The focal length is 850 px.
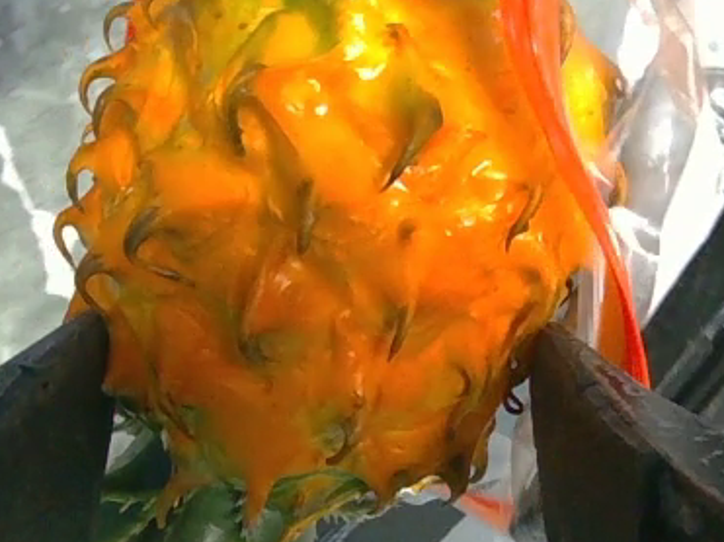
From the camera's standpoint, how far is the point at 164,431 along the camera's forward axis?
13.0cm

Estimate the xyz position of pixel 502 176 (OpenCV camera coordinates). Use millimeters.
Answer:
(20, -14, 123)

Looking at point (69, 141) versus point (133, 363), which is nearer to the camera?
point (133, 363)

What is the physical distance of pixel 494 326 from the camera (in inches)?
4.94

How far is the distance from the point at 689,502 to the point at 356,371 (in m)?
0.054

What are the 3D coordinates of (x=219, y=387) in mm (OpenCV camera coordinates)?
(-21, 17, 124)

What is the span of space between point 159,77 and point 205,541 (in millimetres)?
73

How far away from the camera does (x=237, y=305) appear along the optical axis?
12.2cm

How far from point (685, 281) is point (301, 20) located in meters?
0.075

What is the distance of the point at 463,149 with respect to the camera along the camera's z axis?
121 millimetres

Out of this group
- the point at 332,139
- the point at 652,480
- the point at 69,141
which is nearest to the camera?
the point at 652,480

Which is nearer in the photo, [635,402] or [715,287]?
[635,402]

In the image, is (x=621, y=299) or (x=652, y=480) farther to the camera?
(x=621, y=299)

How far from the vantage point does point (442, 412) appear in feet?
0.415

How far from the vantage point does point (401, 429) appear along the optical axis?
125 mm

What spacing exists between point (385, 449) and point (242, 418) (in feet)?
0.070

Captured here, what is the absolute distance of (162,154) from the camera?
0.121 m

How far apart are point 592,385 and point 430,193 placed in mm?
34

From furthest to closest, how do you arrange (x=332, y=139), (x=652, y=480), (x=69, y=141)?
1. (x=69, y=141)
2. (x=332, y=139)
3. (x=652, y=480)

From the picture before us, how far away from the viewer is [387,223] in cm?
11.8

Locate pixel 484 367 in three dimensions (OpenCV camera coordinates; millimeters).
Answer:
(18, 14, 127)

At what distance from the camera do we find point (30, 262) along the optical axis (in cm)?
30.8

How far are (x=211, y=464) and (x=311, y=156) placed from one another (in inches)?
1.90
